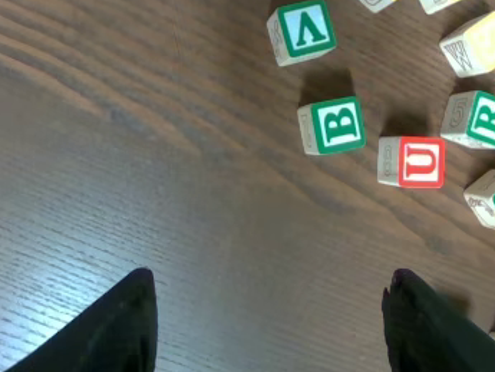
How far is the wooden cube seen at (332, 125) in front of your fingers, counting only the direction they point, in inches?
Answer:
Approx. 6.9 inches
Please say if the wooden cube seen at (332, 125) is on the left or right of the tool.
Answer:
Right
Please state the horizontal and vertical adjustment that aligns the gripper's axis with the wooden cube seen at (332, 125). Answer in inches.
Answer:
1.5 inches right and 1.7 inches down
